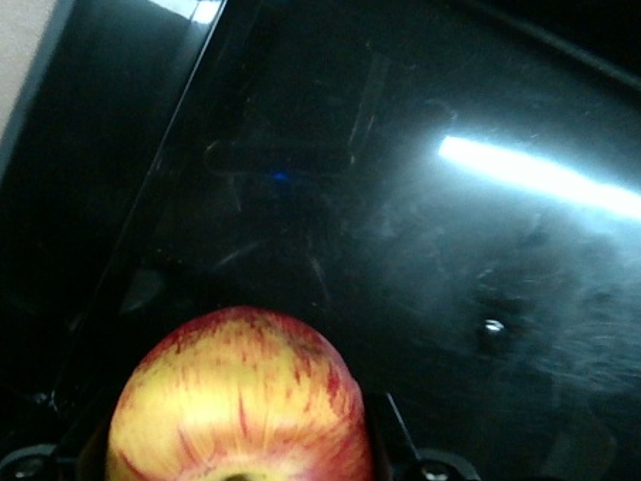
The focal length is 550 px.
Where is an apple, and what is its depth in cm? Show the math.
Position in the image: (241, 454)
Opposite edges: (109, 435), (367, 435)
Size in pixels = 367 - 109 = 258 px
Physical size ~ 6.0 cm
Distance from the camera = focal length * physical size / size in pixels = 550 * 6.0 / 258 = 12.8 cm
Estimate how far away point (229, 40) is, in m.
0.205
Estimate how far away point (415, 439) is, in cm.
22.0
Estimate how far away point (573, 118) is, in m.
0.205
